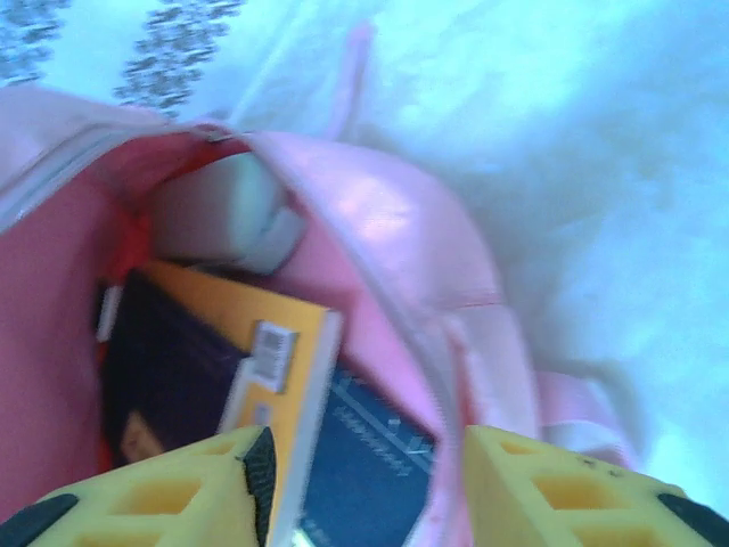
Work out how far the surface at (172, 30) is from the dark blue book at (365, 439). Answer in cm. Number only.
47.0
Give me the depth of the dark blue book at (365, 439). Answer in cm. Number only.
20.7
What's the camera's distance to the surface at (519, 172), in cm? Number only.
23.6
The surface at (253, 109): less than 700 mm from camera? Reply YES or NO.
YES
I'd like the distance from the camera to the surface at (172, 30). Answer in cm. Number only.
46.7
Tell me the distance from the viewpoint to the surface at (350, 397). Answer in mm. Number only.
216
